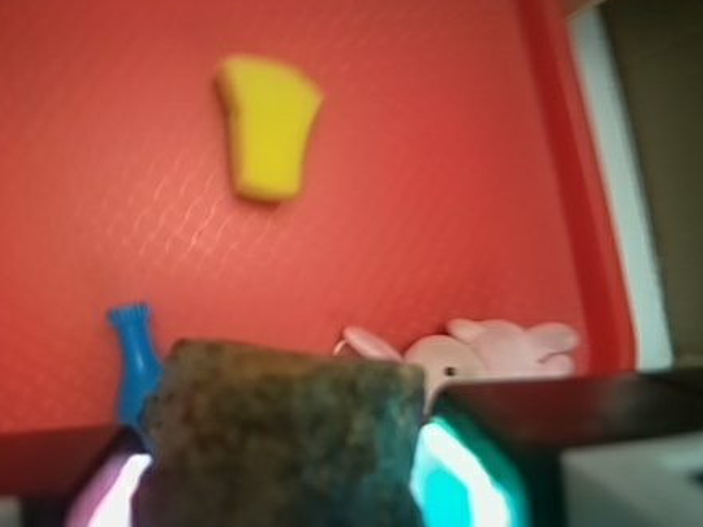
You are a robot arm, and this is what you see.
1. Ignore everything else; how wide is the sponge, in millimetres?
37 mm
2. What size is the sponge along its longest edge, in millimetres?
62 mm
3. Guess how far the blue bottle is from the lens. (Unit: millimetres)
218 mm
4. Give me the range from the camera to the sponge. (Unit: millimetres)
233 mm
